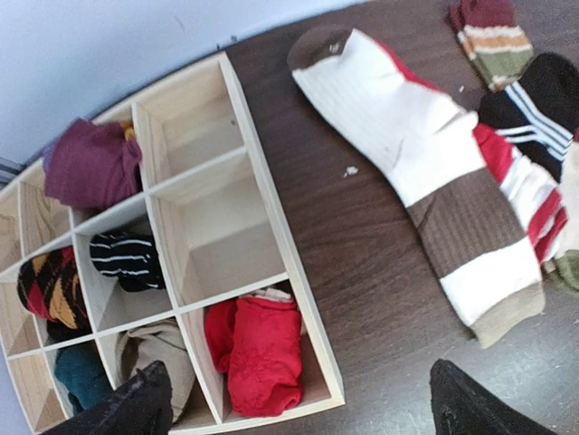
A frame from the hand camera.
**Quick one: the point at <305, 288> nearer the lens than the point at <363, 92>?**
yes

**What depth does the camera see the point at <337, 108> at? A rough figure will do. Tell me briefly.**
Maybe 228 mm.

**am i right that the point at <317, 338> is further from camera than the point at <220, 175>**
no

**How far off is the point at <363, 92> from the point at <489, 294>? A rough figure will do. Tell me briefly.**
Roughly 190 mm.

